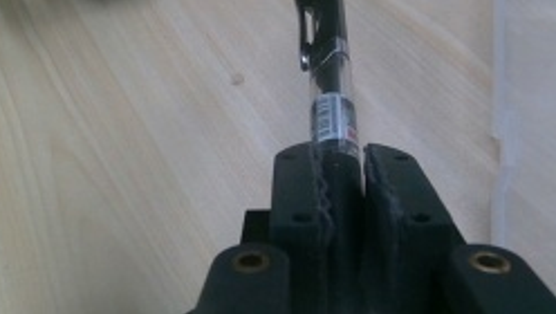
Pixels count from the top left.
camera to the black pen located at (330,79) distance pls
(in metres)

About 0.121 m

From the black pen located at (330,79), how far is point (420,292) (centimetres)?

About 6.2 cm

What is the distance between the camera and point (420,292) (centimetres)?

About 7.5 cm

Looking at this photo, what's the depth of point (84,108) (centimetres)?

About 21.6 cm

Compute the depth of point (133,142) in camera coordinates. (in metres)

About 0.202 m

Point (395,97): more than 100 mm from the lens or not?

Yes

